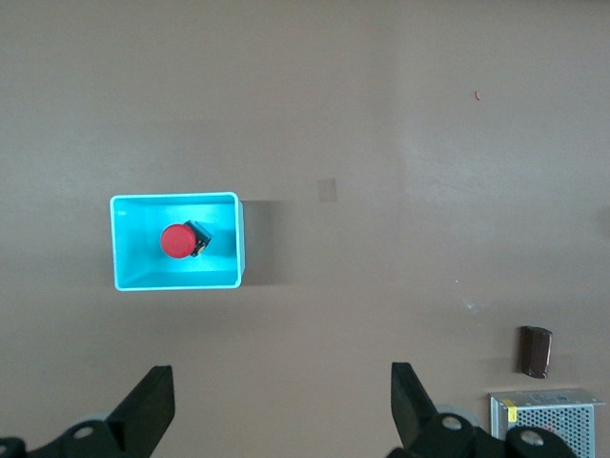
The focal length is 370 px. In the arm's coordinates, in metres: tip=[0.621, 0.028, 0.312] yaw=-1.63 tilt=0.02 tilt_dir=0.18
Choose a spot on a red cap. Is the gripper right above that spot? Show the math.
Red cap: pixel (178, 240)
Going straight down, the gripper lands at: (301, 264)
Gap right in the image ≈ -0.132 m
Gap up in the image ≈ 0.041 m
Image right, in the arm's axes = (cos(yaw), sin(yaw)) = (cos(-1.63), sin(-1.63)) = (-0.059, -0.998)
Image up, in the arm's axes = (-sin(yaw), cos(yaw)) = (0.998, -0.059)
Move = gap right × image right + gap up × image up = -0.132 × (-0.059, -0.998) + 0.041 × (0.998, -0.059) = (0.049, 0.129) m
Goal = tip + move = (0.621, 0.028) + (0.049, 0.129) = (0.670, 0.157) m
Length of the move = √(0.049² + 0.129²) = 0.138 m
Lined up (within 0.02 m)? 0.138 ≥ 0.02, so no
